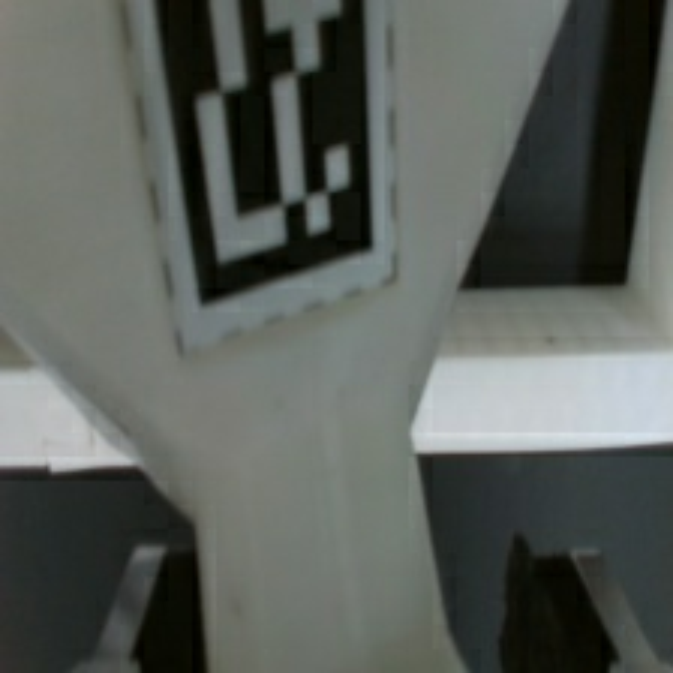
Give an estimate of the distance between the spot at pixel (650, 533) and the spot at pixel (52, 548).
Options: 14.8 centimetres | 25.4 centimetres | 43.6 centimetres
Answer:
25.4 centimetres
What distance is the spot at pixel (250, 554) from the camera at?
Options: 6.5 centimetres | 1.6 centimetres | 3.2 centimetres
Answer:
6.5 centimetres
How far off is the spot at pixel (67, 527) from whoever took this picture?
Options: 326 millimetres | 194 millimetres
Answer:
194 millimetres
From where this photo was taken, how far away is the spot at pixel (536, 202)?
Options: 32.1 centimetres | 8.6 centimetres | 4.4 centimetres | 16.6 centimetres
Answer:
16.6 centimetres
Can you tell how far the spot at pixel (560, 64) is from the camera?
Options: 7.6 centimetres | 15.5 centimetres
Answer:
15.5 centimetres
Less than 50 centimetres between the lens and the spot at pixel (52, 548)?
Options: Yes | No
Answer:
Yes
